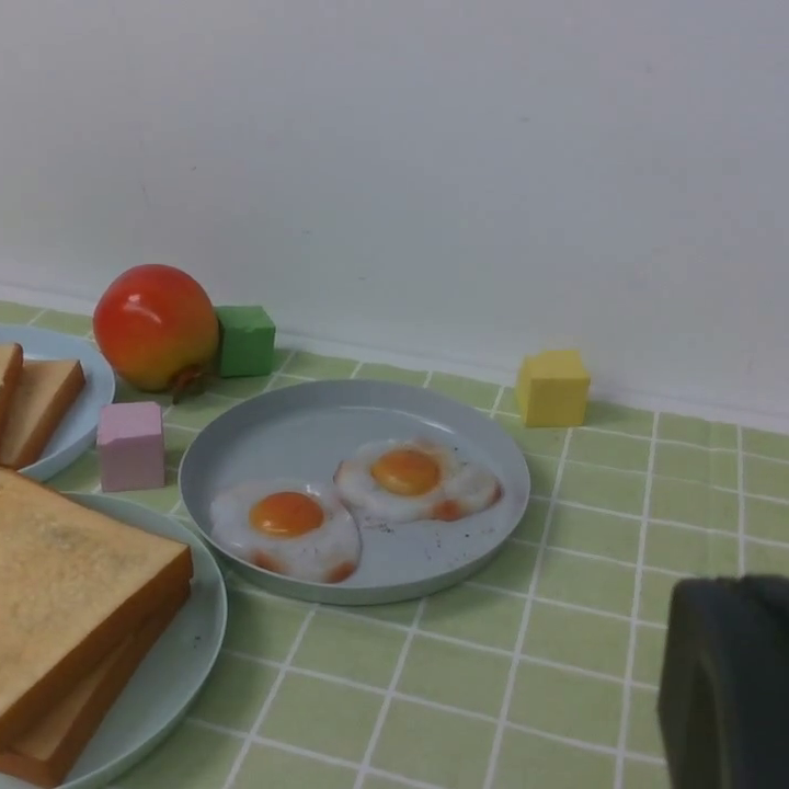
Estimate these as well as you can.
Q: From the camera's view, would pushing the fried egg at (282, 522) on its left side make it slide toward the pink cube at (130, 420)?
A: no
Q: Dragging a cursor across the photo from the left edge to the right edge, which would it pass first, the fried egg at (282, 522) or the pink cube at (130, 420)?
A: the pink cube
